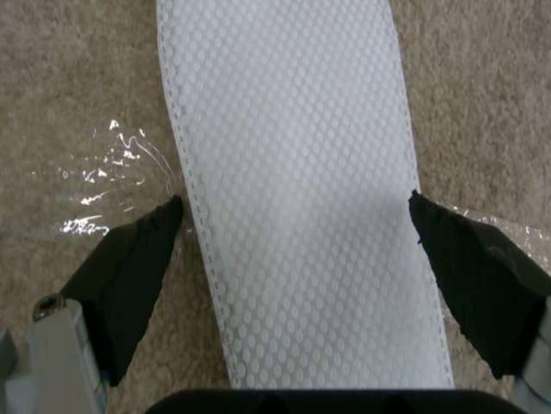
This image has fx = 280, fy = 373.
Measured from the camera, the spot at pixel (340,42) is 13.4 centimetres away.
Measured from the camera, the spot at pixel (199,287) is 11.8 centimetres away.
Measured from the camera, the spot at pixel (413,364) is 11.9 centimetres away.
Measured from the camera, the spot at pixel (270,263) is 11.6 centimetres away.
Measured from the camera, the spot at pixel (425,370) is 11.9 centimetres away.
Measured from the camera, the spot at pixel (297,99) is 12.7 centimetres away.
